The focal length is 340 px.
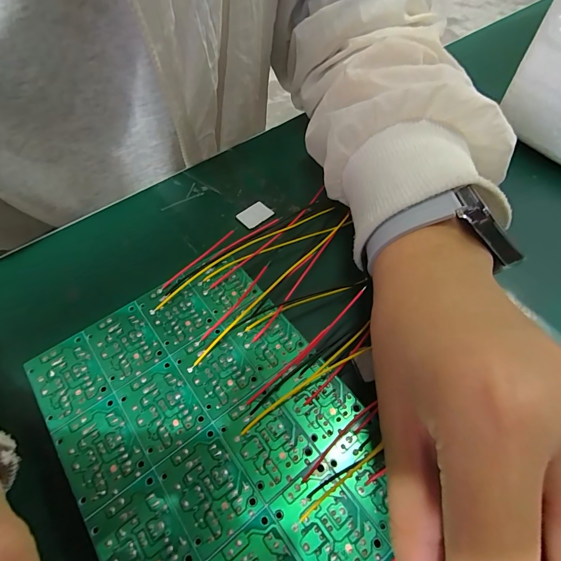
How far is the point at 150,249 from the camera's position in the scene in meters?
0.20

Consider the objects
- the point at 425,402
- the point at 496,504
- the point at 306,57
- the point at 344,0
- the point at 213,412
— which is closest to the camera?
the point at 496,504

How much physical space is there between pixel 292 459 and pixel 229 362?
4.6 cm

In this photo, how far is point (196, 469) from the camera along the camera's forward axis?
0.12m

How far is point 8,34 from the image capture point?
0.15 meters

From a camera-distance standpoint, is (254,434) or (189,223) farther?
(189,223)

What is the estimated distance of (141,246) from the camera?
0.660ft

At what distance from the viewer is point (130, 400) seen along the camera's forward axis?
139 millimetres

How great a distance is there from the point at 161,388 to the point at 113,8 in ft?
0.64

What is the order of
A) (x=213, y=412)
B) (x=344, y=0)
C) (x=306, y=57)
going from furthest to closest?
1. (x=306, y=57)
2. (x=344, y=0)
3. (x=213, y=412)

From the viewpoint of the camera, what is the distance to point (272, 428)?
5.24 inches

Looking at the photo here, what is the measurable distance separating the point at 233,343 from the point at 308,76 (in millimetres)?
193

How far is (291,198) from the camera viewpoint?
0.734 ft

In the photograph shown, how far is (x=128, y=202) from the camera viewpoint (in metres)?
0.22

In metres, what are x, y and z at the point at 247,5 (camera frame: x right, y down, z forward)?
(-0.018, -0.147, 0.186)

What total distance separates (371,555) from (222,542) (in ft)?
0.16

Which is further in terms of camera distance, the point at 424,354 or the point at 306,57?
the point at 306,57

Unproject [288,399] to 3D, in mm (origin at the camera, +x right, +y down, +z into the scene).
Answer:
(3, 49, 139)

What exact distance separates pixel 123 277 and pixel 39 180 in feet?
0.28

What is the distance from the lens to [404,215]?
5.83 inches

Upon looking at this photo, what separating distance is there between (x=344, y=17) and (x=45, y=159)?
19.9 centimetres

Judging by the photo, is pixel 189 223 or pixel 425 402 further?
pixel 189 223

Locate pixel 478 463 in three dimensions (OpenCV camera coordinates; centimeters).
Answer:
(4.4, 4.0, 7.5)
